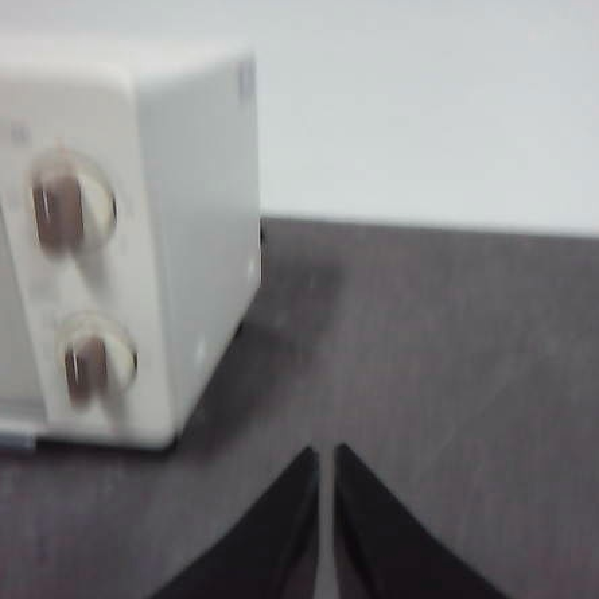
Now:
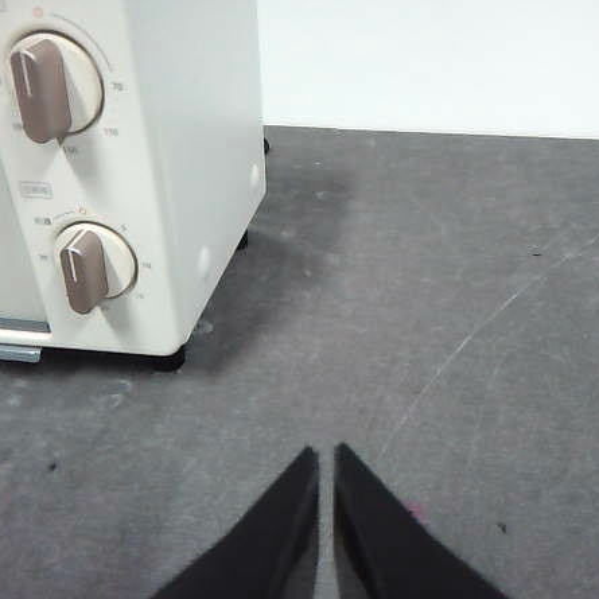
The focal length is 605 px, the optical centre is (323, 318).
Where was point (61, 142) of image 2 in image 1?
[73, 256]
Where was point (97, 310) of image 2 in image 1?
[96, 406]
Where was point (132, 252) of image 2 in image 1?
[133, 352]
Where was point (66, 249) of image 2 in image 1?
[71, 353]
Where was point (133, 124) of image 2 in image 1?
[141, 238]
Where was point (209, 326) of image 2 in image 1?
[201, 416]
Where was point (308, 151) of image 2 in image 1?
[302, 239]
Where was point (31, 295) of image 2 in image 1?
[32, 389]
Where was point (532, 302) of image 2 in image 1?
[515, 394]
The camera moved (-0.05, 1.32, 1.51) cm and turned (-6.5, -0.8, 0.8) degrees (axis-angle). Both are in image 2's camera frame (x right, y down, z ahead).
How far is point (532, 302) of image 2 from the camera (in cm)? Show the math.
Same point in image 1: (515, 394)
Lens distortion: small
With the camera's turn undone = (515, 394) rotated by (6.5, 0.8, -0.8) degrees = (523, 322)
Disparity in y = 322 - 302 = 20 px
Pixels from centre = 322 - 318 = 4 px
Depth = (focal length · move down - pixels from centre · move ahead) / disparity = (605 · 1.32 - 4 · 1.51) / 20 = (798.6 - 6.04) / 20 = 792.56 / 20 = 39.6 cm
